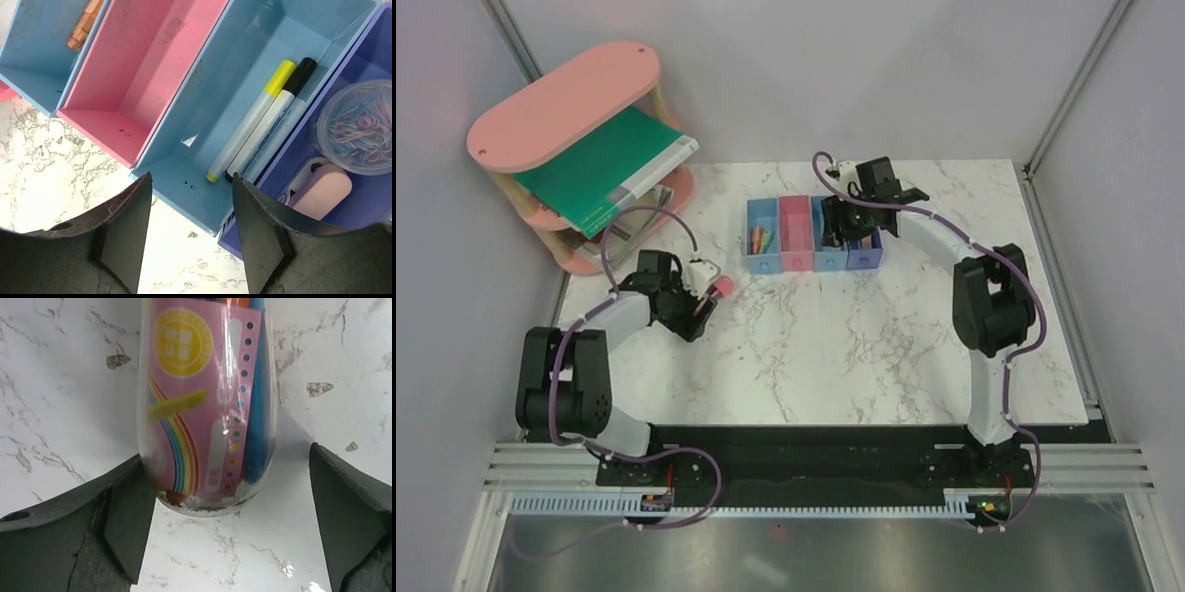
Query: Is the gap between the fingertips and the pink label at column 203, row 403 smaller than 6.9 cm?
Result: yes
